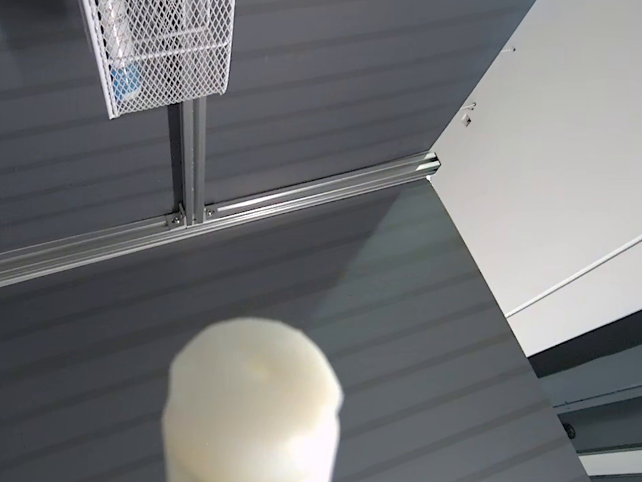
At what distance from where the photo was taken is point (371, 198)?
910 mm

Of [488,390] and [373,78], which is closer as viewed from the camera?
[373,78]

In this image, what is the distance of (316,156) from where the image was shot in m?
0.80

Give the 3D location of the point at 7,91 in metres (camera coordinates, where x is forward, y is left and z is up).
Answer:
(0.451, 0.337, 0.151)

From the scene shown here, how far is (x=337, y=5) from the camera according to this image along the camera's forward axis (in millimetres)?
555

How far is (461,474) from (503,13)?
24.31 inches

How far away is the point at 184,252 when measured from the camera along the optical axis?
0.77m

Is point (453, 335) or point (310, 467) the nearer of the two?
point (310, 467)

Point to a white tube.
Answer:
(250, 436)

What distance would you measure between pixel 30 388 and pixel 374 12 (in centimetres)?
67.9

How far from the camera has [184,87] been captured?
388 mm

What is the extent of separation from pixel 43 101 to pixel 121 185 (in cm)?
18.8

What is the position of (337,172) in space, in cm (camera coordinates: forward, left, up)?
(87.8, -2.4, 11.4)

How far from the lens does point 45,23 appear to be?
415mm

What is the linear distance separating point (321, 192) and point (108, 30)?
1.843ft

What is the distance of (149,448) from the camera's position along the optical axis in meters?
0.62

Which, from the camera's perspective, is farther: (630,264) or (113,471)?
(630,264)

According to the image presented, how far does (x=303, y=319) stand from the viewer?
76.6 cm
